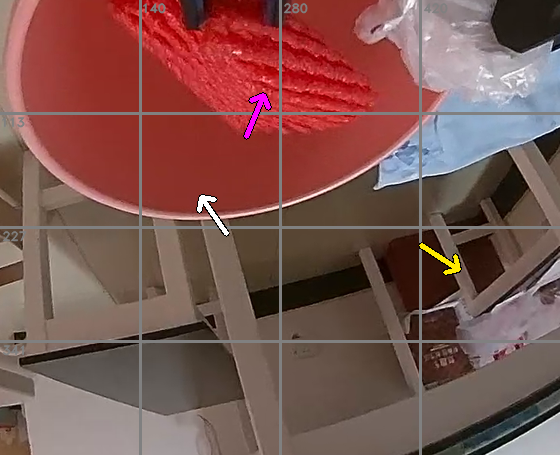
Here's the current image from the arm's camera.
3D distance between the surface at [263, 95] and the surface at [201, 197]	15 centimetres.
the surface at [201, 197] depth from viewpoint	29 centimetres.
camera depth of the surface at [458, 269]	172 centimetres.
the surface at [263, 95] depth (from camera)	14 centimetres.
